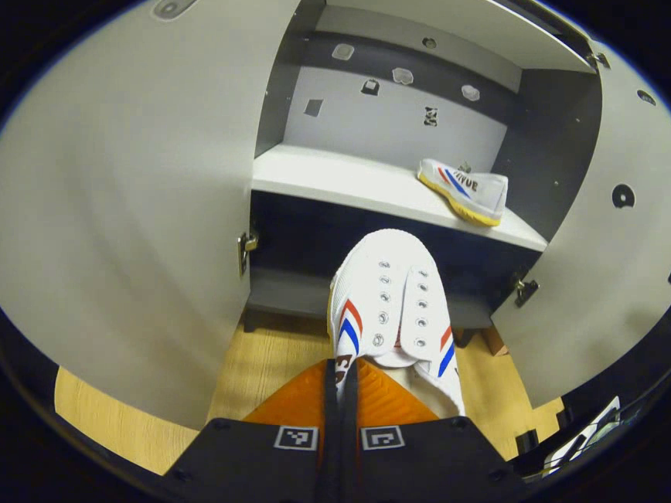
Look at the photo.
Question: The spot at pixel (422, 119): less than 300 mm from camera? Reply YES or NO.
Answer: NO.

Question: Please determine how far apart the white shoe at (390, 308) and the spot at pixel (442, 338) are.
Answer: ~40 mm.

Question: How far does the spot at pixel (422, 119) sit from the spot at pixel (285, 336)?
Answer: ~595 mm.

Question: Estimate how far from the lens the white shoe at (390, 308) is.
Answer: ~153 mm.

Question: distance camera the spot at pixel (349, 196)
Answer: ~266 mm.

Question: Work out how far the spot at pixel (402, 80) is from the camera's viewpoint.
Answer: ~378 mm.

